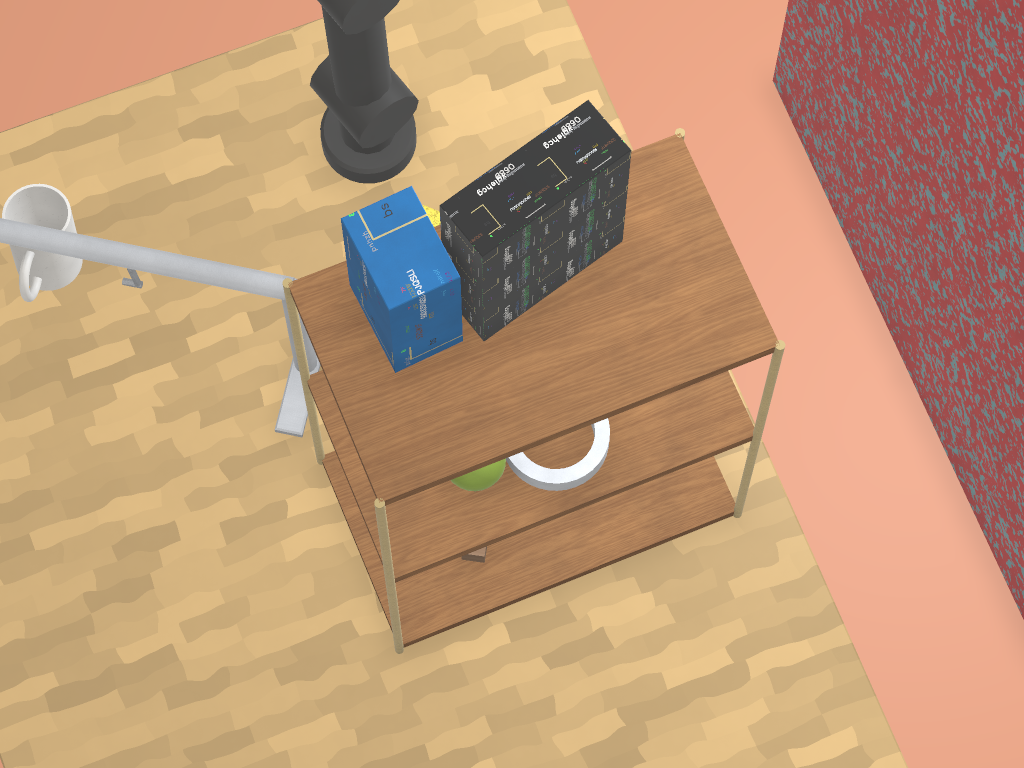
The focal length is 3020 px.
the box seen at (403,278) observed depth: 8.3 ft
camera-to-mug seen at (37,262) distance: 10.2 ft
the surface at (416,253) distance from viewpoint: 8.4 ft
which nearer the surface at (992,197) or the surface at (556,124): the surface at (556,124)
